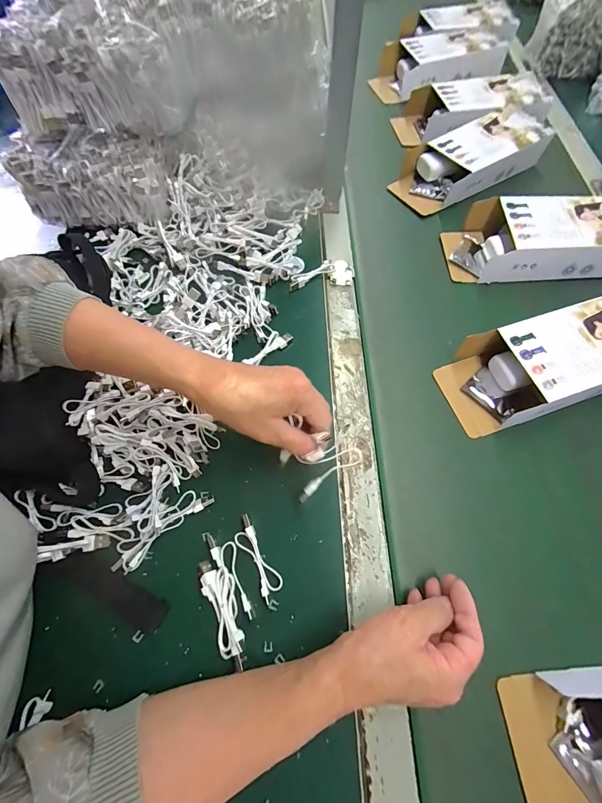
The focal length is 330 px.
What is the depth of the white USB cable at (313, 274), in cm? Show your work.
Edges: (289, 286), (333, 264)
Actual span ≈ 6.8 cm
Span in the image = √((333 − 289)² + (286 − 264)²) = 49 px
Distance from the camera = focal length × actual span ÷ span in the image = 330 × 6.8 ÷ 49 = 45.8 cm
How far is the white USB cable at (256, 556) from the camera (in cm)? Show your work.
Edges: (238, 533), (276, 610)
Actual span ≈ 8.2 cm
Span in the image = √((276 − 238)² + (610 − 533)²) = 86 px
Distance from the camera = focal length × actual span ÷ span in the image = 330 × 8.2 ÷ 86 = 31.5 cm
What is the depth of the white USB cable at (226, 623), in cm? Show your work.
Edges: (215, 568), (236, 671)
Actual span ≈ 9.4 cm
Span in the image = √((236 − 215)² + (671 − 568)²) = 105 px
Distance from the camera = focal length × actual span ÷ span in the image = 330 × 9.4 ÷ 105 = 29.5 cm
